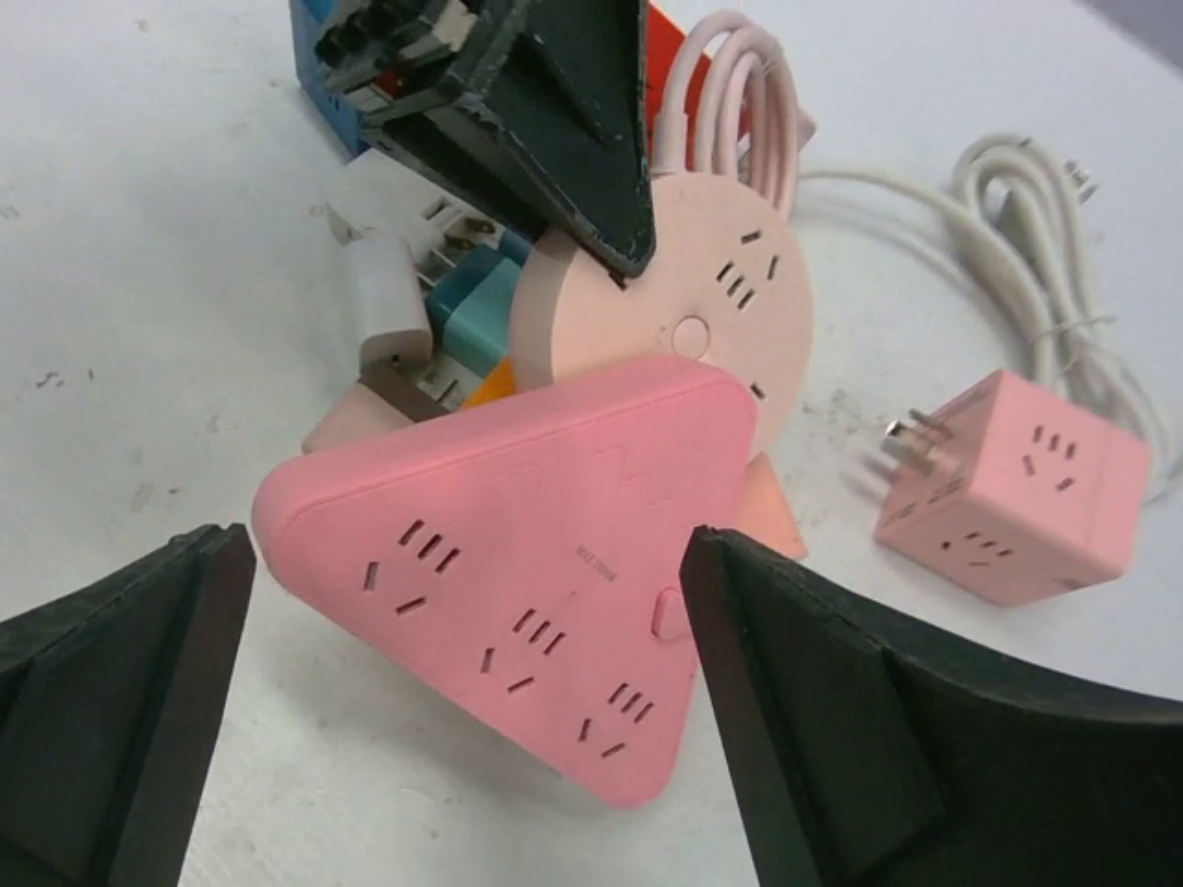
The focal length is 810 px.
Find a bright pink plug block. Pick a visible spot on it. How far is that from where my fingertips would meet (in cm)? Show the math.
Where the fingertips would meet: pixel (463, 541), depth ≈ 14.9 cm
Bright pink plug block: pixel (1017, 518), depth ≈ 26.9 cm
Ahead = object depth − fingertip depth = 26.9 − 14.9 = 12.0 cm
Right of the fingertips ≈ 18.5 cm
Down from the fingertips ≈ 0.7 cm
Total distance = √(ahead² + right² + down²) = √(12.0² + 18.5² + 0.7²) = 22.1 cm
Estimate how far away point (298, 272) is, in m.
0.34
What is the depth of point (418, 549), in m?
0.19
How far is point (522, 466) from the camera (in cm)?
19.8
